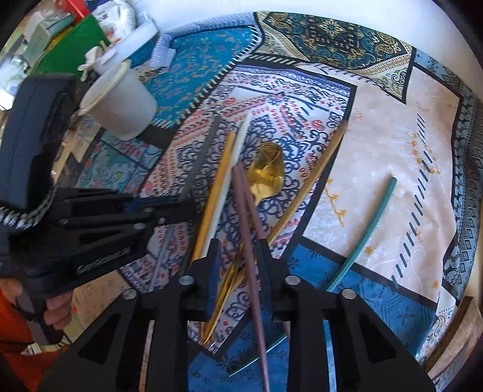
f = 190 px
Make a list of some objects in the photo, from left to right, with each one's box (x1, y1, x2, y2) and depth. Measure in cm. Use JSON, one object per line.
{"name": "white plastic cup", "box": [78, 60, 158, 141], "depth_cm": 17.0}
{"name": "yellow wooden stick", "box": [191, 131, 236, 263], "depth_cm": 15.3}
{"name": "gold spoon", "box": [200, 142, 285, 345], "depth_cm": 15.1}
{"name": "white stick", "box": [202, 112, 251, 257], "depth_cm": 16.2}
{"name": "purple stick", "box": [232, 165, 270, 392], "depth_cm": 14.8}
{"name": "purple stick", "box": [235, 161, 290, 340], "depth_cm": 13.9}
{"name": "green stick", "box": [326, 177, 397, 292], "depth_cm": 12.4}

